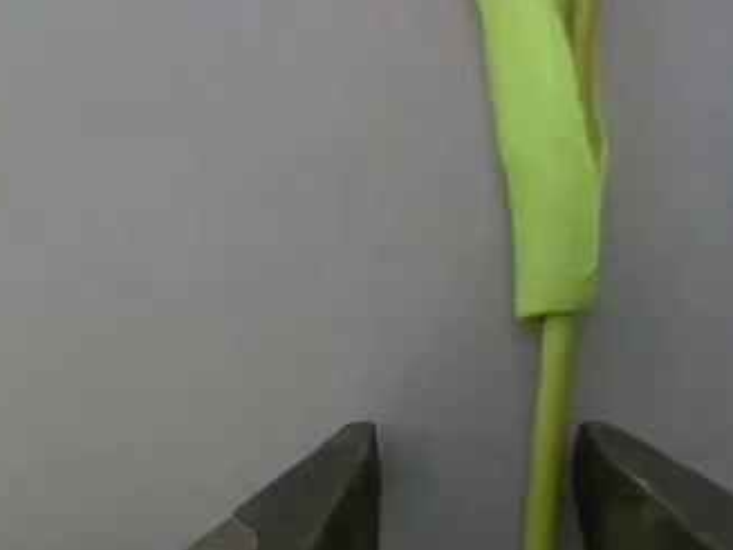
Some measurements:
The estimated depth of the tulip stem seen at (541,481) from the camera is 10.0 cm.
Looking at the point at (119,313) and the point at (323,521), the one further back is the point at (119,313).
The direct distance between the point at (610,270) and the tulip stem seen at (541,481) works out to 3.3 cm.
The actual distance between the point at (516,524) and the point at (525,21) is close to 7.3 cm.
